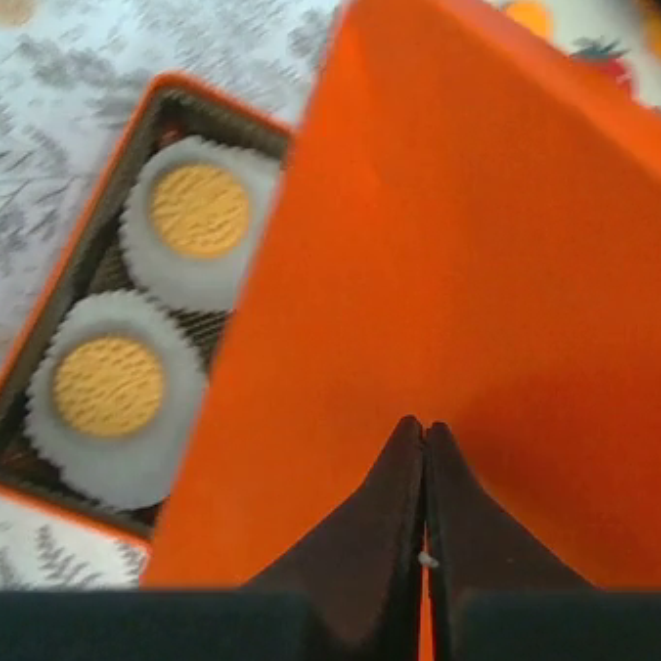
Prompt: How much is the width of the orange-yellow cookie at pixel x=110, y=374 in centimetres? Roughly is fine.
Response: 5 centimeters

